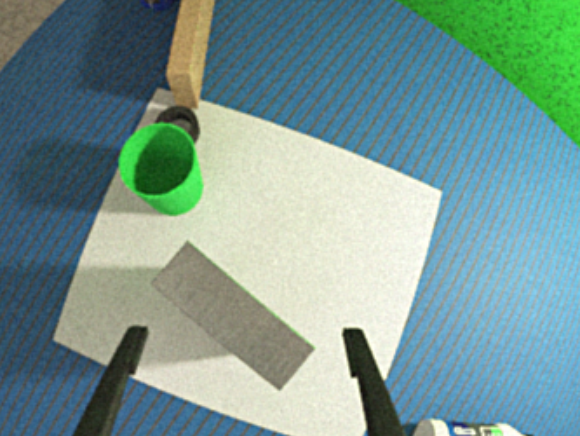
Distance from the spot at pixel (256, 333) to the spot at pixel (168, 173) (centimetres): 24.3
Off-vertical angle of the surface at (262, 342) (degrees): 90
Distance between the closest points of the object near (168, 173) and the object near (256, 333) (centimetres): 6.0
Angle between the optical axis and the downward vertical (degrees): 14
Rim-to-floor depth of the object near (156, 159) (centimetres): 7.8
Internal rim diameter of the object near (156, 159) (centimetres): 6.4
